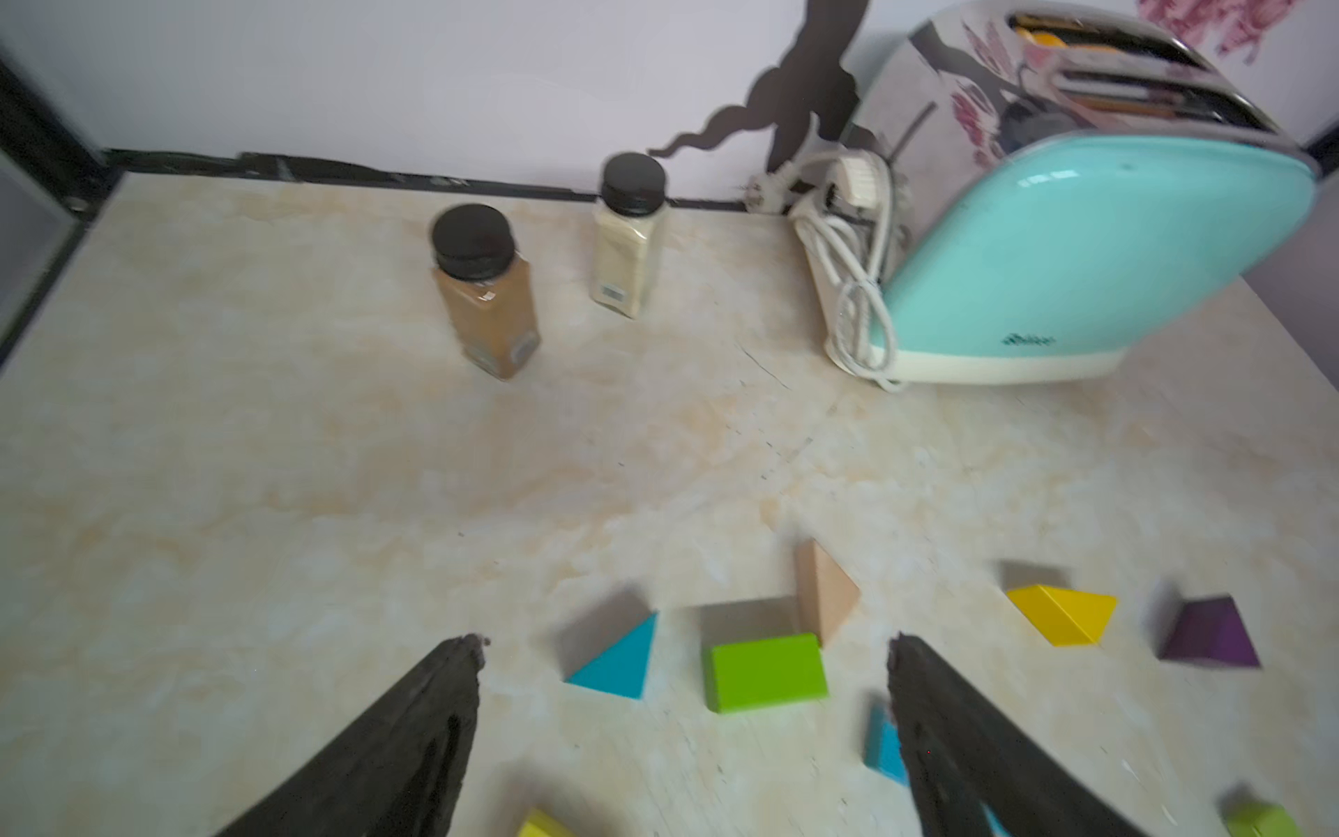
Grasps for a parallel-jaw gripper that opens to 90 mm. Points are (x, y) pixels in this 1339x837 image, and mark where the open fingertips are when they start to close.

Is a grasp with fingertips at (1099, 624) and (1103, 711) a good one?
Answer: No

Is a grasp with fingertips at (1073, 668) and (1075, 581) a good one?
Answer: Yes

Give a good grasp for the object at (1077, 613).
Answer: [[1047, 579], [1069, 665]]

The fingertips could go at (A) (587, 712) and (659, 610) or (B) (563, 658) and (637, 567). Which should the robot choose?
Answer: A

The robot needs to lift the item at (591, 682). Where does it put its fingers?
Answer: [[599, 628], [645, 720]]

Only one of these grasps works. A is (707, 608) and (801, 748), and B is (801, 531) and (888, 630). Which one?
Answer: A

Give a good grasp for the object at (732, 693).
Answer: [[753, 614], [826, 707]]

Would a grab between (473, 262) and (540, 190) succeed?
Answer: No

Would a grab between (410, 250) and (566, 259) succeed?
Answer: Yes

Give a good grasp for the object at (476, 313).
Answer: [[437, 312], [522, 245]]

